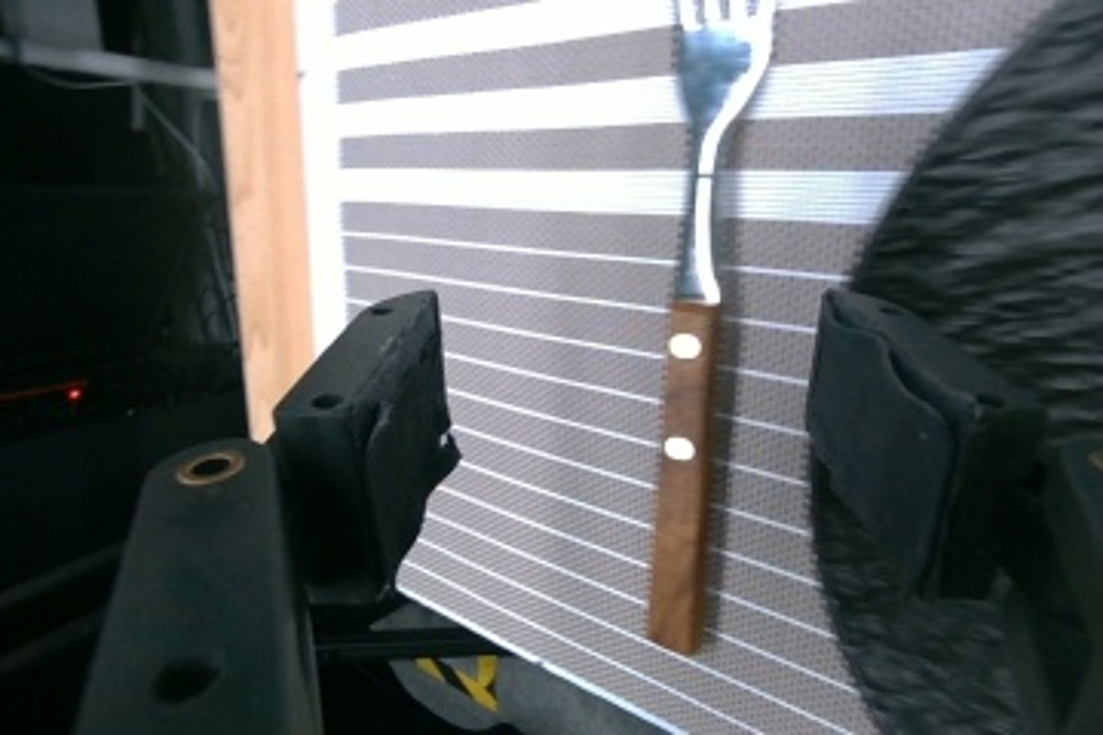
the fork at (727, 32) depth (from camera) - 0.15 meters
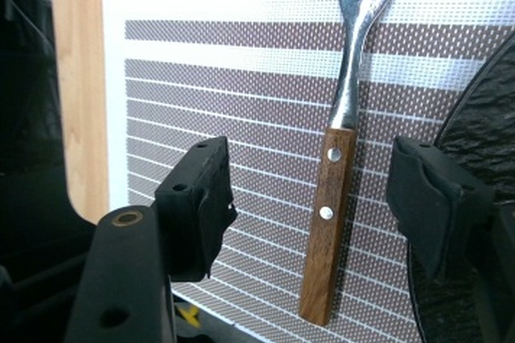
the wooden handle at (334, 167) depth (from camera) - 0.14 meters
